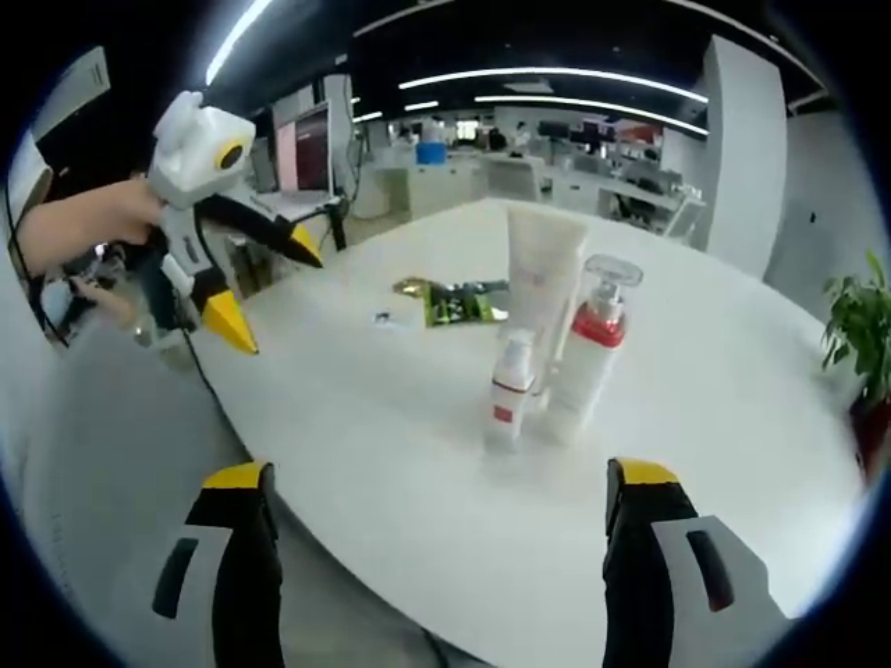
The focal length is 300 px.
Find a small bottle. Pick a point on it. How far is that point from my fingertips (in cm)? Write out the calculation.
Where the fingertips would meet: pixel (464, 456), depth ≈ 12.8 cm
Small bottle: pixel (511, 376), depth ≈ 19.6 cm
Ahead = object depth - fingertip depth = 19.6 - 12.8 = 6.8 cm
Right of the fingertips ≈ 3.7 cm
Down from the fingertips ≈ -2.8 cm
Total distance = √(ahead² + right² + down²) = √(6.8² + 3.7² + (-2.8)²) = 8.2 cm
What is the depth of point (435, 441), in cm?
26.0
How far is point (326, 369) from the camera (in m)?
0.345
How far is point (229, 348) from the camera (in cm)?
38.9
